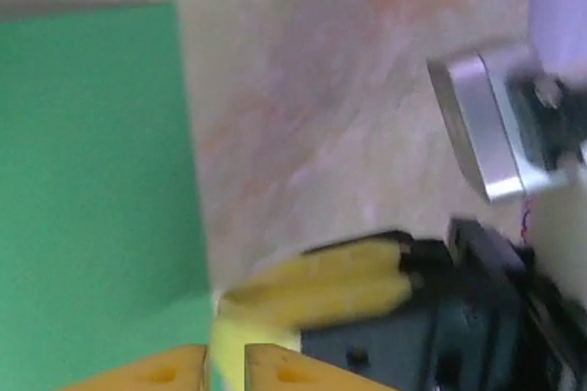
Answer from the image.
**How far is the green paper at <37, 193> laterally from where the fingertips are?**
0.052 meters to the left

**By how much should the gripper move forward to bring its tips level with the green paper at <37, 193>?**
0.068 meters

